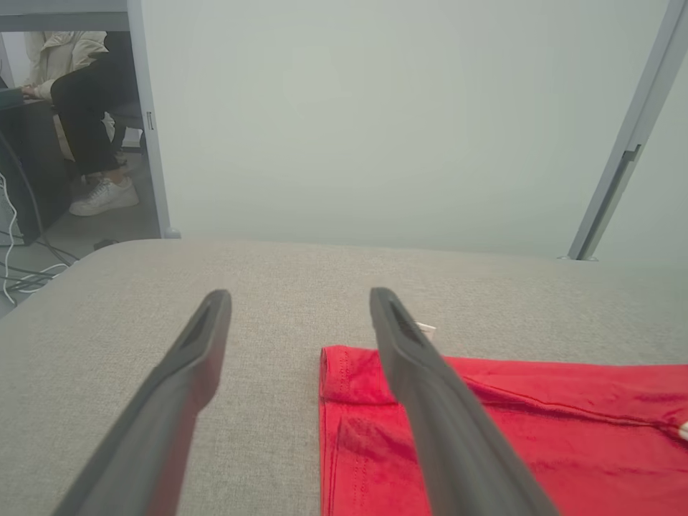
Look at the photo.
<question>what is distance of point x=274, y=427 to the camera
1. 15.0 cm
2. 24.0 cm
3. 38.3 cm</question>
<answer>2</answer>
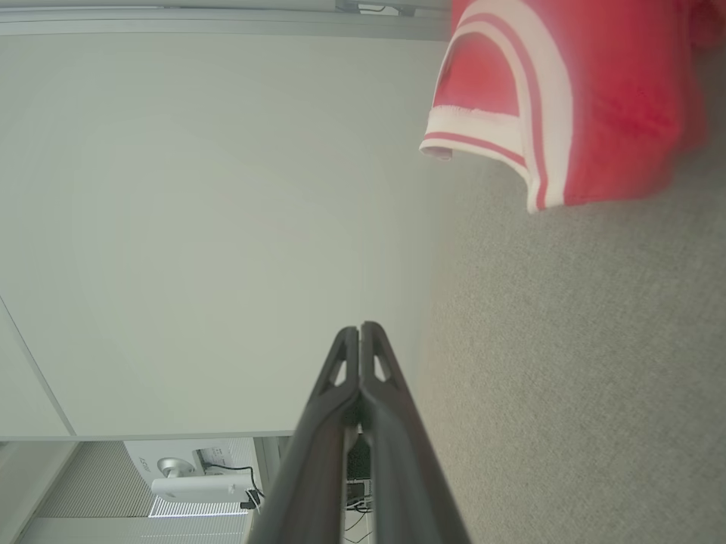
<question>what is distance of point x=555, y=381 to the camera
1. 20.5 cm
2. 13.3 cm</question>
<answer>1</answer>
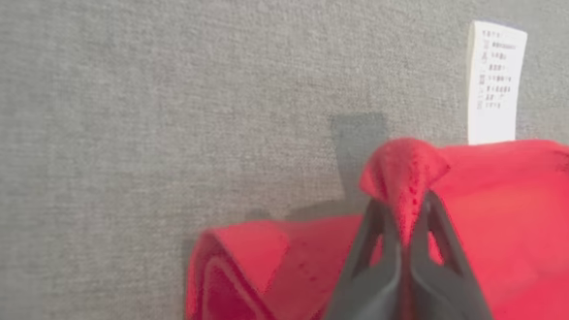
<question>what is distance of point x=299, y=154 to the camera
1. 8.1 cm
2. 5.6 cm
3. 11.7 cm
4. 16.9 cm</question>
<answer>4</answer>
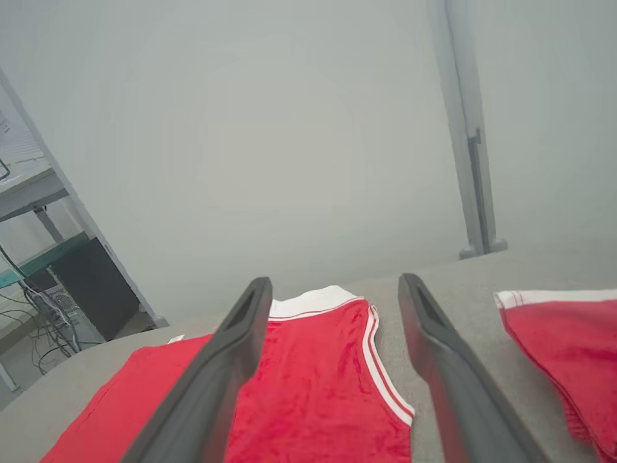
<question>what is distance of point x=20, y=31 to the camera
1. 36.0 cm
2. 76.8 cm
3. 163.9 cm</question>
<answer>2</answer>
